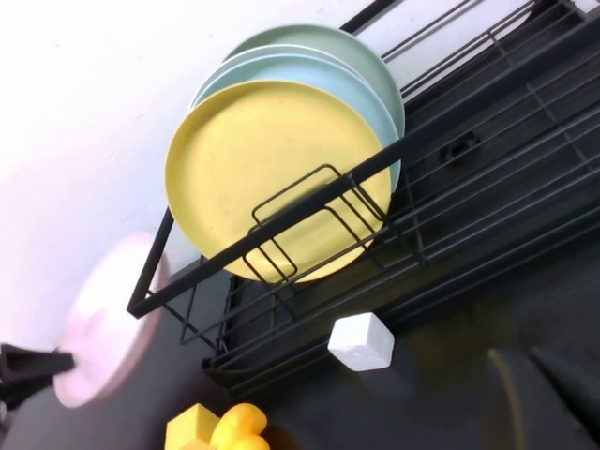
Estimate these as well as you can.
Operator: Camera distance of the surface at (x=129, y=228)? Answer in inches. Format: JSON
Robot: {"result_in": 31.0}
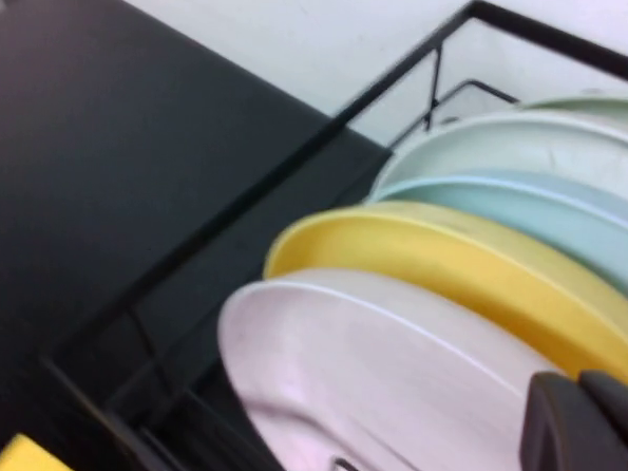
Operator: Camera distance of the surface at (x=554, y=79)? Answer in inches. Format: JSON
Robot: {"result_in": 16.0}
